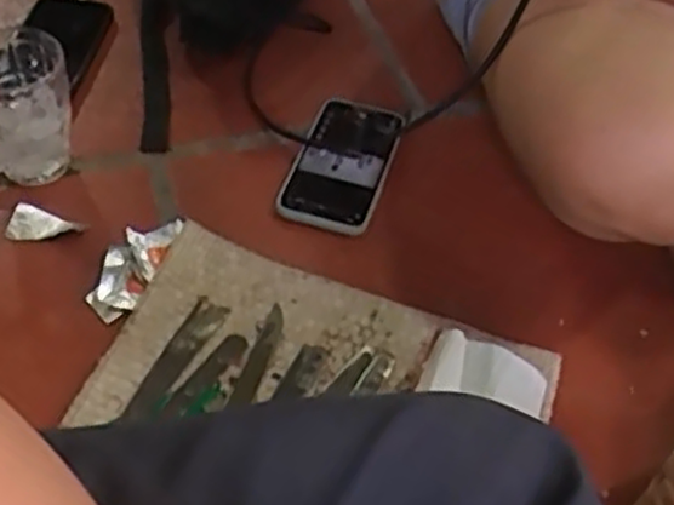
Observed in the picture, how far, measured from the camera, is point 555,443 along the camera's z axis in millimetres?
385

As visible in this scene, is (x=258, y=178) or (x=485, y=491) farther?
(x=258, y=178)

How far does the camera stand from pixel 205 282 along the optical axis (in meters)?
0.67

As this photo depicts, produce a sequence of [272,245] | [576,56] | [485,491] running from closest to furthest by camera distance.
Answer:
1. [485,491]
2. [576,56]
3. [272,245]

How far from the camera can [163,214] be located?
2.345ft

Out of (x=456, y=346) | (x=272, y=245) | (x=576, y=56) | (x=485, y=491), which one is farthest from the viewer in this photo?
(x=272, y=245)

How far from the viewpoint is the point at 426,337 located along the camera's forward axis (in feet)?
2.11

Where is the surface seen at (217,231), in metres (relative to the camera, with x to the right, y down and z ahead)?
(-0.098, -0.017, 0.702)

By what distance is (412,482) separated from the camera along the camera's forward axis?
0.35 meters

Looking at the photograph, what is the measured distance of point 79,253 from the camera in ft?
2.23

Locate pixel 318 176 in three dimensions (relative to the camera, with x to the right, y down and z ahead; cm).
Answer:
(-1.7, -6.5, 74.9)

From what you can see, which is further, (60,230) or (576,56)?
(60,230)

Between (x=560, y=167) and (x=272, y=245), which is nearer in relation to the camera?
(x=560, y=167)

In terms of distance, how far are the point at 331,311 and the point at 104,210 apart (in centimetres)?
21.0

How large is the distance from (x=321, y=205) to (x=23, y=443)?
19.16 inches

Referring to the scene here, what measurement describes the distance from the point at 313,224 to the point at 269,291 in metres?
0.08

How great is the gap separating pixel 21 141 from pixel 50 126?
27 mm

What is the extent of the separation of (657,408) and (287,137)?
1.222 feet

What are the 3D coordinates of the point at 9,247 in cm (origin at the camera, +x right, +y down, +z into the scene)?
(-26.6, -0.4, 69.1)

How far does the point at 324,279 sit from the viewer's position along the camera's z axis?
2.217ft

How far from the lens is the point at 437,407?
15.87 inches

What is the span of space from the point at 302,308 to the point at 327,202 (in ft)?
0.35

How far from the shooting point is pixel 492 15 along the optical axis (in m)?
0.76
